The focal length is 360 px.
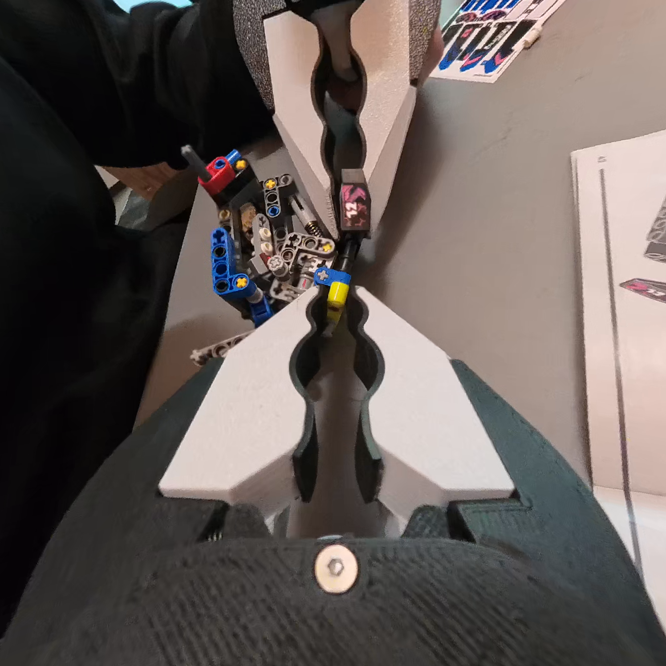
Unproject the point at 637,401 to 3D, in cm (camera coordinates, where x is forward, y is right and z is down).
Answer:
(10.2, 8.7, 1.9)

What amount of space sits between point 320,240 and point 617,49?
0.168 meters

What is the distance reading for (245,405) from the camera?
0.081 m

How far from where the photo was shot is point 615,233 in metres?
0.125

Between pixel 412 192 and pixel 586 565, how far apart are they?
0.602 ft

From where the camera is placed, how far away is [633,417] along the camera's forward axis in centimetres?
10.2

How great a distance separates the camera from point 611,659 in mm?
43

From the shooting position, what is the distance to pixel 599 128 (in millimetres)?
153

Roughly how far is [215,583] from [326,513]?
0.112 meters

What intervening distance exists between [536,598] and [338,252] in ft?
0.450

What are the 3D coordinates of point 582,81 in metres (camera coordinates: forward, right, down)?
(0.166, 0.120, -0.121)

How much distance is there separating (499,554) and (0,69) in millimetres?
372

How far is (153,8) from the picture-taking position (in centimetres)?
28.9

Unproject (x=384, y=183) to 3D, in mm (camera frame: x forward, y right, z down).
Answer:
(157, 23, -67)

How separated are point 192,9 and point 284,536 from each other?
37.5 centimetres

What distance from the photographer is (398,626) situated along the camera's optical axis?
0.046 m

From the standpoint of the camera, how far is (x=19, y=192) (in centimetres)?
23.6

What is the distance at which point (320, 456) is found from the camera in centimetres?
16.6
